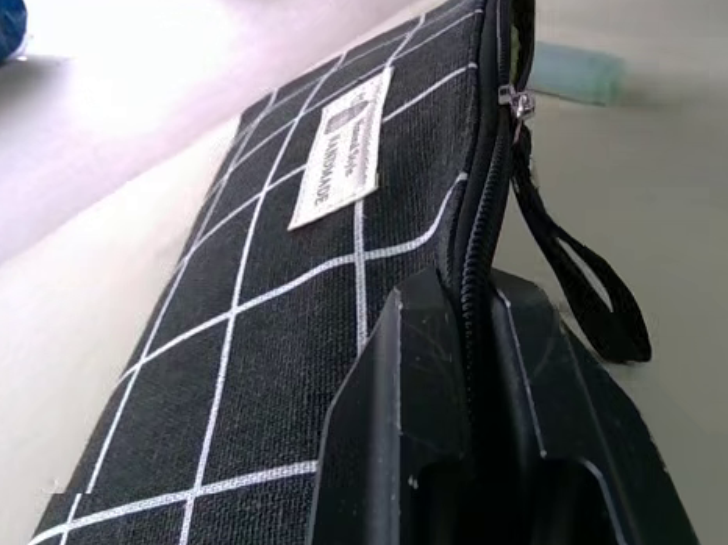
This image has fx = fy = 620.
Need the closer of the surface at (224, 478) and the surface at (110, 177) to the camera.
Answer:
the surface at (224, 478)
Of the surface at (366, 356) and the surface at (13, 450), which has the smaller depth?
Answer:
the surface at (366, 356)
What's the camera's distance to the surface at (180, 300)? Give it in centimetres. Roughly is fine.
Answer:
17 centimetres
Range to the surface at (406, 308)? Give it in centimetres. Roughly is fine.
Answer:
8 centimetres
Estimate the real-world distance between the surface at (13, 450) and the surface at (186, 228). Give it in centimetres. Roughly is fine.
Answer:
10 centimetres
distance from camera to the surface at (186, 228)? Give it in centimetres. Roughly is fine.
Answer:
24 centimetres
